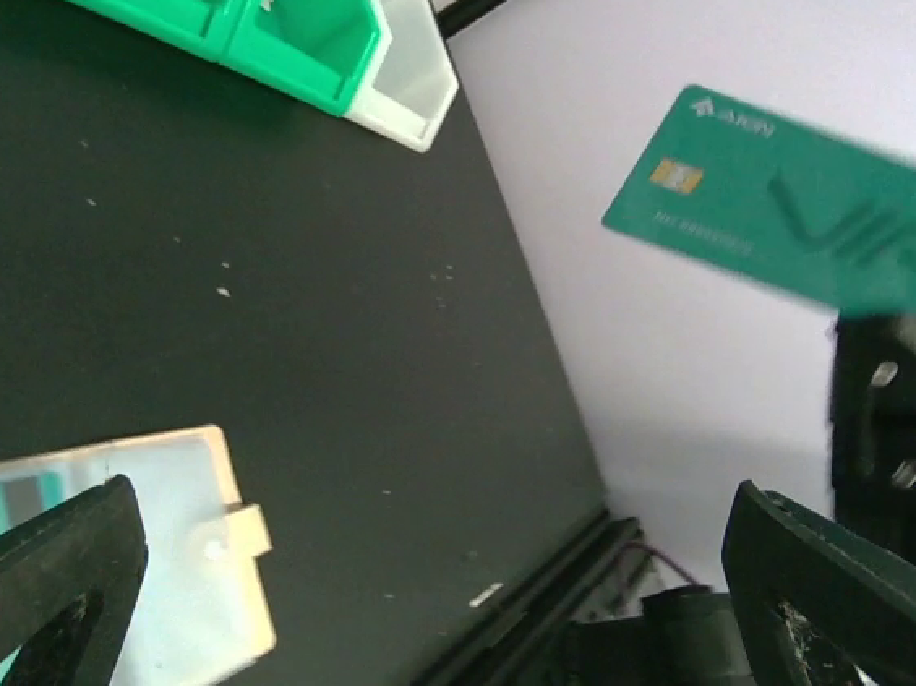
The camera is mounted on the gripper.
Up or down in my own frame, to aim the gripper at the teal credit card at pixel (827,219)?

You'd move up.

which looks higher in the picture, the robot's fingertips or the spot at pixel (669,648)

In the picture, the robot's fingertips appear higher than the spot at pixel (669,648).

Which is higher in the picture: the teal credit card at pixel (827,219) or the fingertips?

In the picture, the teal credit card at pixel (827,219) appears higher than the fingertips.

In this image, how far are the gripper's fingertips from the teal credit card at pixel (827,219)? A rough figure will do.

I estimate 13 cm.

